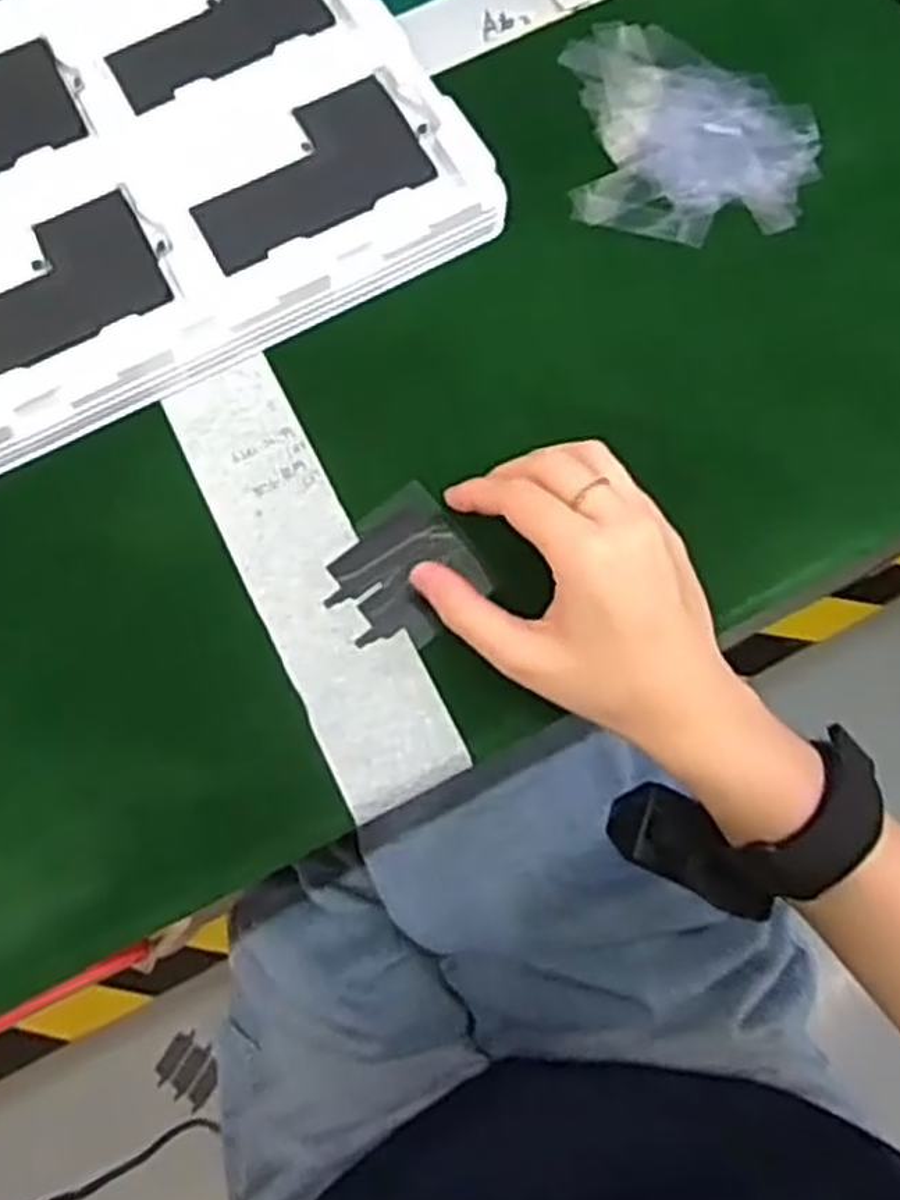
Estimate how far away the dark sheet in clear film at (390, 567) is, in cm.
40.9
